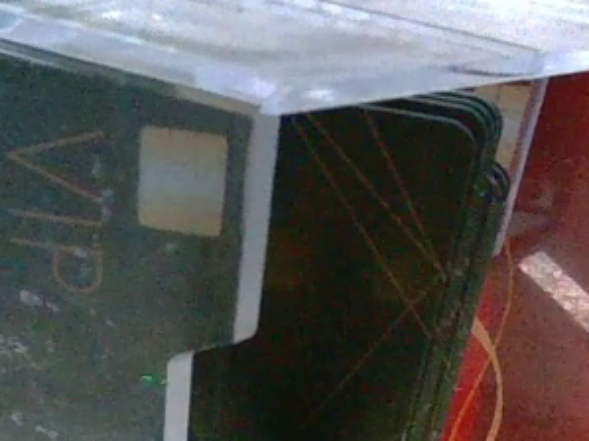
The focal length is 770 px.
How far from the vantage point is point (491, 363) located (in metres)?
0.115

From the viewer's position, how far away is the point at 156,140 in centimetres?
7.3

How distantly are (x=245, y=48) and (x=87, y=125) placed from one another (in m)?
0.018

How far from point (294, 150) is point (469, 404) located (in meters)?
0.062

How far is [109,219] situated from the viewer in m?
0.077

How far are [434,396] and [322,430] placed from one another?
0.013m

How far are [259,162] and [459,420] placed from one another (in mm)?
66

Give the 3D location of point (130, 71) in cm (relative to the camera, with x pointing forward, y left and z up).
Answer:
(7.1, 1.5, 1.4)

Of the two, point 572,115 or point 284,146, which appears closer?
point 284,146

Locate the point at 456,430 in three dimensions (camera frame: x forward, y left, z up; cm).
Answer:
(11.8, -2.5, -3.2)

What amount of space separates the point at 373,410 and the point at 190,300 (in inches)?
0.96

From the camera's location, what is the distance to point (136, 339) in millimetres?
83

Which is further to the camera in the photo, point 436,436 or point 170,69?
point 436,436

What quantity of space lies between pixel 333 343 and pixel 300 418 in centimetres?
1.1

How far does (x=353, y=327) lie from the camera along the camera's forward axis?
0.081 meters

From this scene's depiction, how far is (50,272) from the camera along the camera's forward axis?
82 mm

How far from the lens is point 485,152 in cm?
7.2

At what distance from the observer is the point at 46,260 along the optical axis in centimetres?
8.2

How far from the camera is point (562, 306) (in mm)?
109

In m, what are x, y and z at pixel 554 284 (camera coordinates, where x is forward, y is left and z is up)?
(0.108, -0.036, -0.009)

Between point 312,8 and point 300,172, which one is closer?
point 300,172
